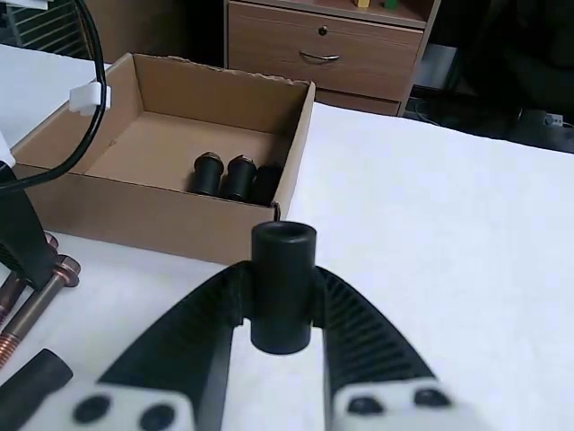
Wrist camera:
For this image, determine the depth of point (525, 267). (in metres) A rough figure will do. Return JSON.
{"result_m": 0.28}
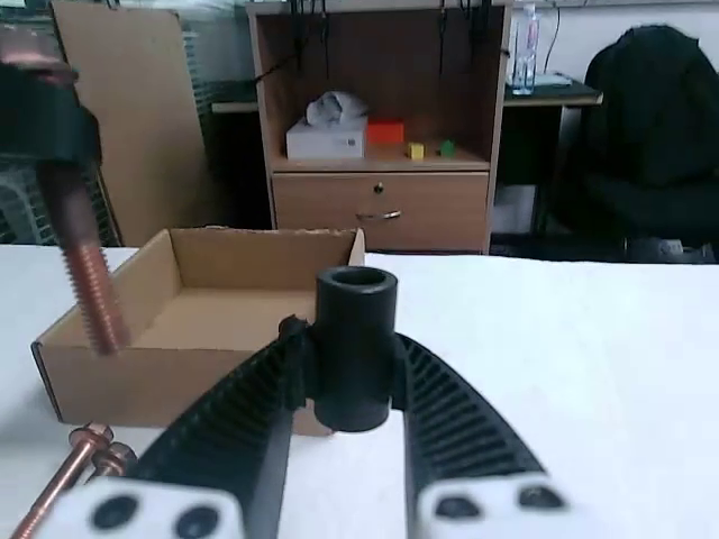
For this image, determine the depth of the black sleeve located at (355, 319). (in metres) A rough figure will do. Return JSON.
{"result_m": 0.12}
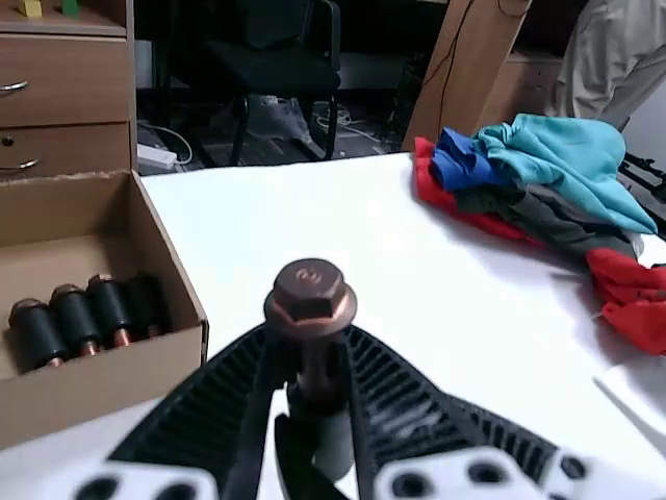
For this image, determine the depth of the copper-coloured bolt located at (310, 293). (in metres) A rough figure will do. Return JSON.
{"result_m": 0.11}
